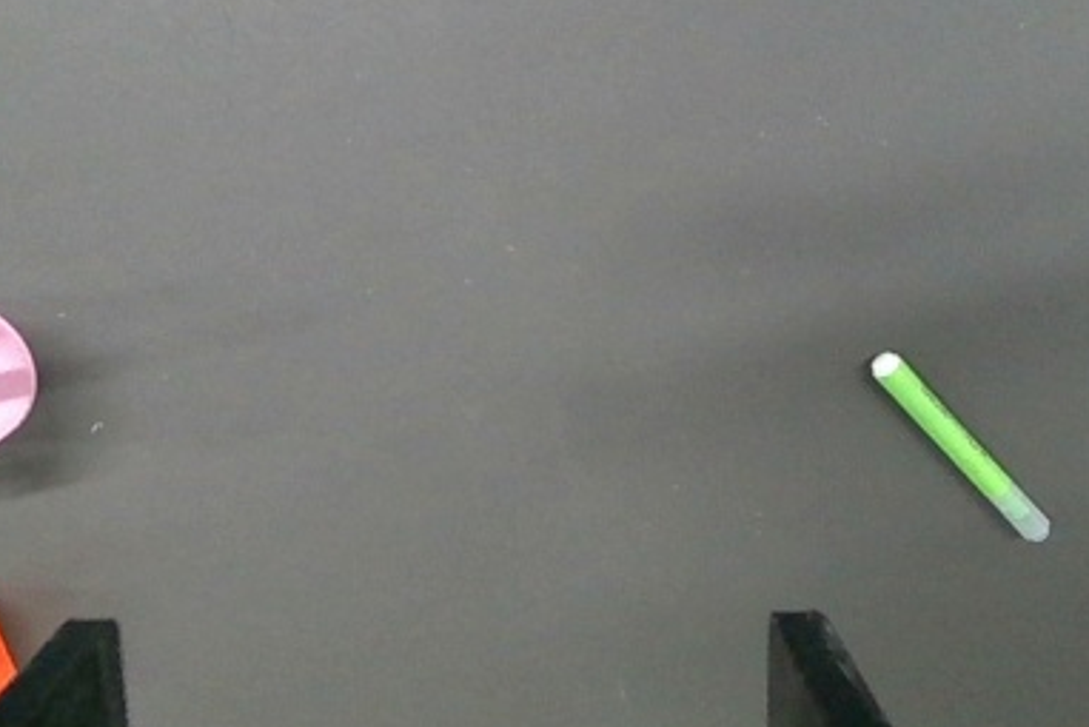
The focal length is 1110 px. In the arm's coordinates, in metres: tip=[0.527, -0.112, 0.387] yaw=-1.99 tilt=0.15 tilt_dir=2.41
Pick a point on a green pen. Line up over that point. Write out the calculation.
Green pen: pixel (893, 372)
Where the gripper would land: (533, 216)
Error right in the image ≈ 0.178 m
Error up in the image ≈ -0.080 m
Image right, in the arm's axes = (cos(yaw), sin(yaw)) = (cos(-1.99), sin(-1.99)) = (-0.407, -0.913)
Image up, in the arm's axes = (-sin(yaw), cos(yaw)) = (0.913, -0.407)
Move = error right · image right + error up · image up = 0.178 · (-0.407, -0.913) + (-0.080) · (0.913, -0.407) = (-0.145, -0.130) m
Target = tip + move = (0.527, -0.112) + (-0.145, -0.130) = (0.382, -0.242) m
Length of the move = √((-0.145)² + (-0.130)²) = 0.195 m
Already lined up (within 0.02 m)? 0.195 ≥ 0.02, so no
